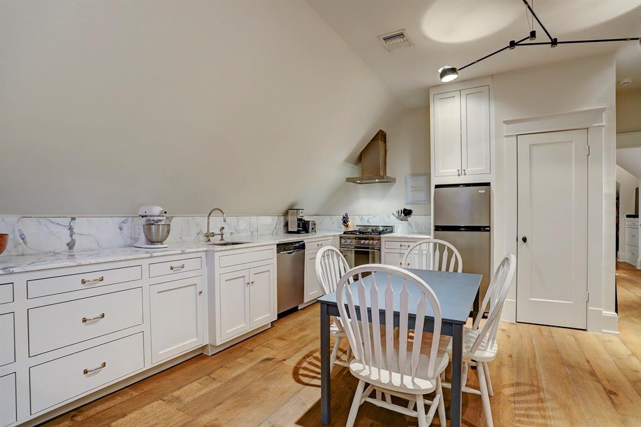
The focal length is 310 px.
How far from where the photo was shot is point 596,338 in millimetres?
2994

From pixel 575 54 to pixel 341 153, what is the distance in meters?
2.69

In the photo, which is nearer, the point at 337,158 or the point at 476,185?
the point at 476,185

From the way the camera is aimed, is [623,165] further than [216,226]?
Yes

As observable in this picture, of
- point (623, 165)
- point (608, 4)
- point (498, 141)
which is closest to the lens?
point (608, 4)

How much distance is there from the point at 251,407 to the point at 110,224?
6.13 feet

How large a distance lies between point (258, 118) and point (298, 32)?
0.81 m

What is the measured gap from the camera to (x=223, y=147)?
294cm

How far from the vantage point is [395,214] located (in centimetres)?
471

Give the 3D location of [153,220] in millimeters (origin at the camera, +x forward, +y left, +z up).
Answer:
(2574, 1375, -54)

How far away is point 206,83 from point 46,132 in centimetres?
106

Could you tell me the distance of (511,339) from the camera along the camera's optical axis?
3.00 metres

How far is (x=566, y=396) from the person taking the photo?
2059 mm

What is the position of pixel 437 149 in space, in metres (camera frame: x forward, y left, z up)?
(3.81, -1.43, 0.78)

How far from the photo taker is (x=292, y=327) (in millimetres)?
3305

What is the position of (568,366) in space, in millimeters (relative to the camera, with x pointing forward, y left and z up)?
(2447, -1940, -1199)

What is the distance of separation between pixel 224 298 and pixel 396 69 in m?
2.94

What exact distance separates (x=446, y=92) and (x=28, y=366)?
4.35 meters

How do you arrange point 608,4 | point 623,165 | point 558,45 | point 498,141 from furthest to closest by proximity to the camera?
1. point 623,165
2. point 498,141
3. point 558,45
4. point 608,4

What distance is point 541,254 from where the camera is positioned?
3379 mm

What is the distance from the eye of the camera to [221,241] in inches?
131

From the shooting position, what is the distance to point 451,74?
7.07 feet

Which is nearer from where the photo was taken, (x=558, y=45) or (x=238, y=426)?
(x=238, y=426)
